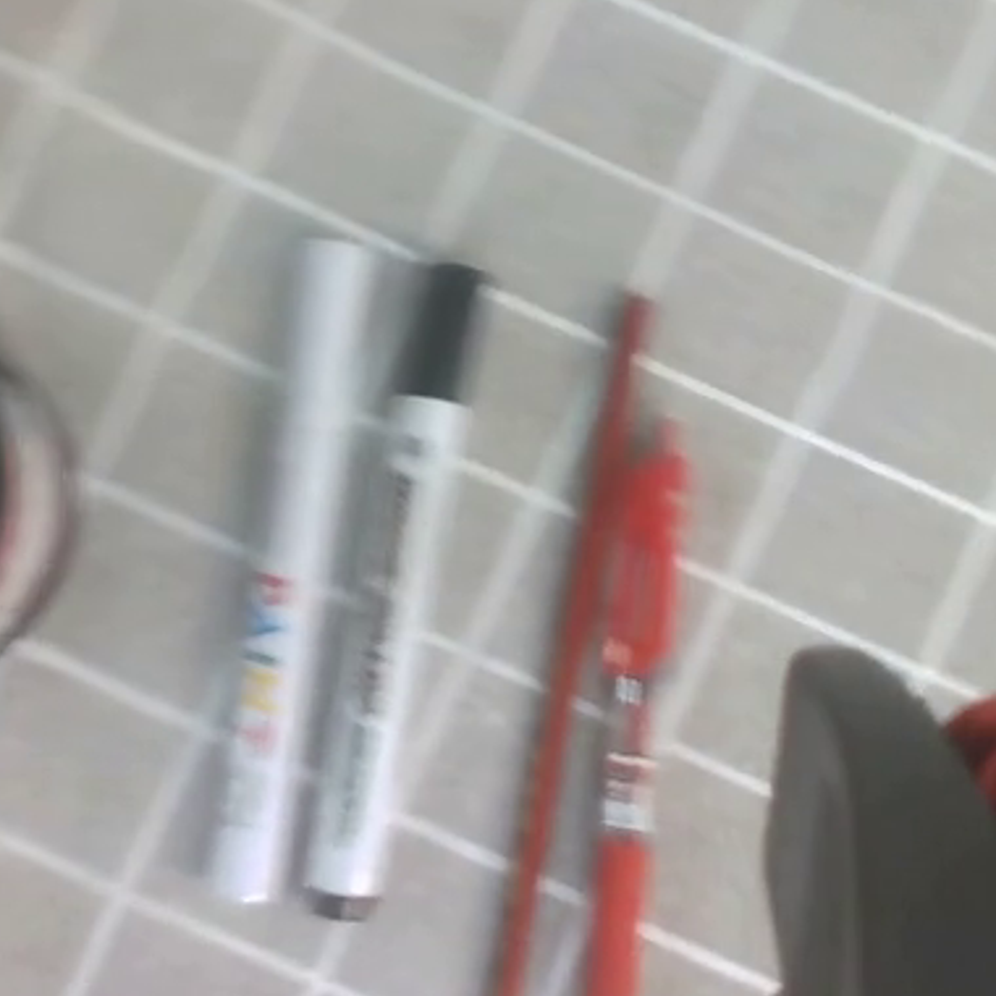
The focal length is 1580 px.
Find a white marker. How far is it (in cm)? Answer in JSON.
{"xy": [334, 287], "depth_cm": 35.6}
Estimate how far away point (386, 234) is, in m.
0.368
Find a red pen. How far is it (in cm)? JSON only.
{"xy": [648, 567], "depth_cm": 35.5}
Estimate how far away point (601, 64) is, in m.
0.374
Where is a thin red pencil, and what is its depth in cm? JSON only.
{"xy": [583, 596], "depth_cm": 35.9}
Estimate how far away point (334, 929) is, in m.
0.353
